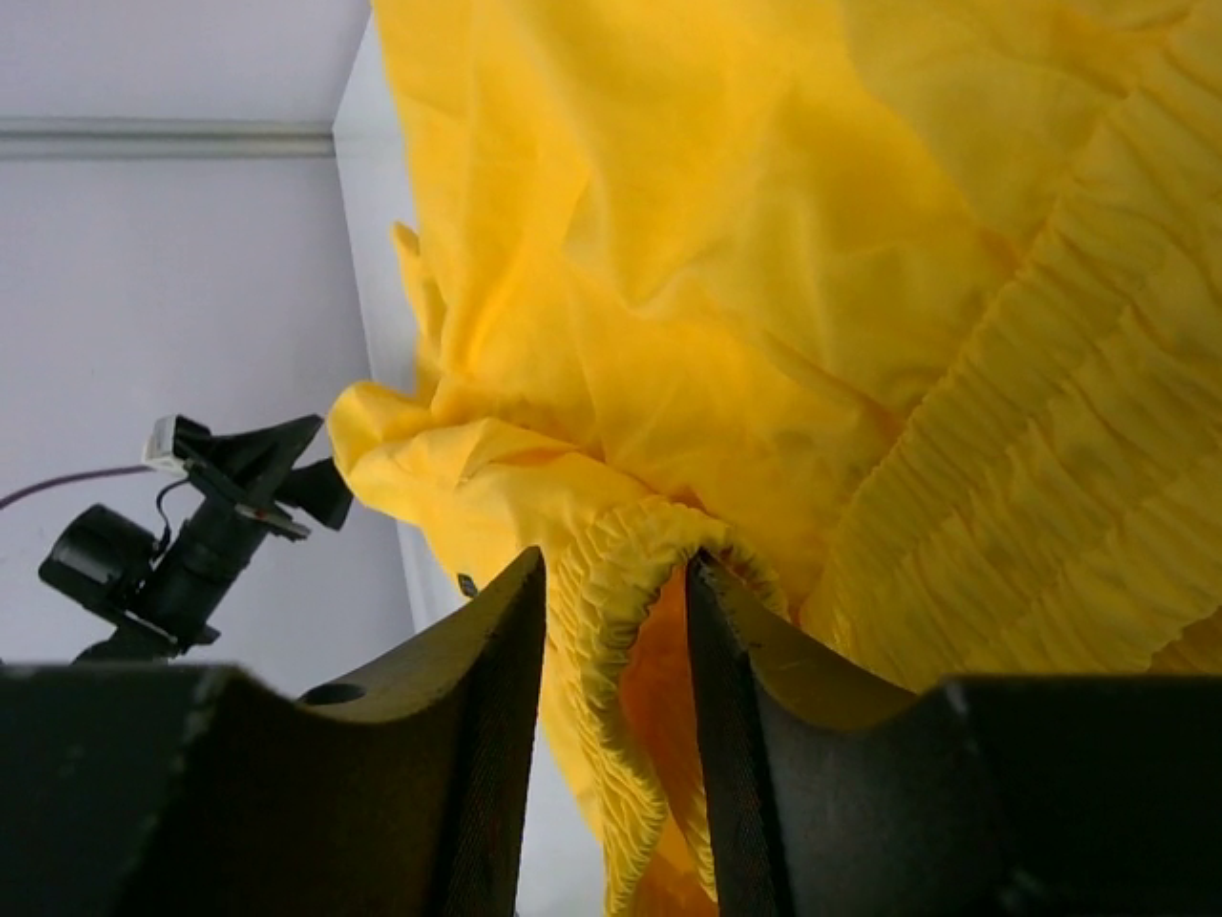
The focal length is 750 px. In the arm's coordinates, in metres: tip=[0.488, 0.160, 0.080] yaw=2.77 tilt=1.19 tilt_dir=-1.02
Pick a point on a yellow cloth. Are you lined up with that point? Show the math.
Yellow cloth: at (829, 295)
Going straight down, the gripper lands at: (684, 533)
Offset right in the image ≈ 0.021 m
Offset up in the image ≈ 0.049 m
Image right, in the arm's axes = (cos(yaw), sin(yaw)) = (cos(2.77), sin(2.77)) = (-0.932, 0.363)
Image up, in the arm's axes = (-sin(yaw), cos(yaw)) = (-0.363, -0.932)
Move = offset right × image right + offset up × image up = 0.021 × (-0.932, 0.363) + 0.049 × (-0.363, -0.932) = (-0.037, -0.038) m
Goal = tip + move = (0.488, 0.160) + (-0.037, -0.038) = (0.451, 0.122) m
Length of the move = √((-0.037)² + (-0.038)²) = 0.053 m
Lined up (within 0.02 m)? 0.053 ≥ 0.02, so no
